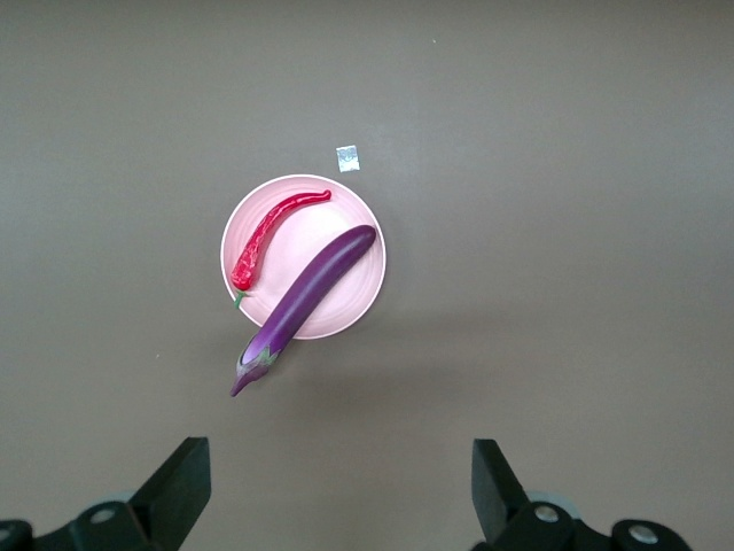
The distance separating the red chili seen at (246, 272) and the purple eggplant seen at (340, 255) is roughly eleven centimetres.
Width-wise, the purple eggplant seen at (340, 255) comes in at four centimetres.
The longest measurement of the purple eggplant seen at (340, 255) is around twenty-three centimetres.
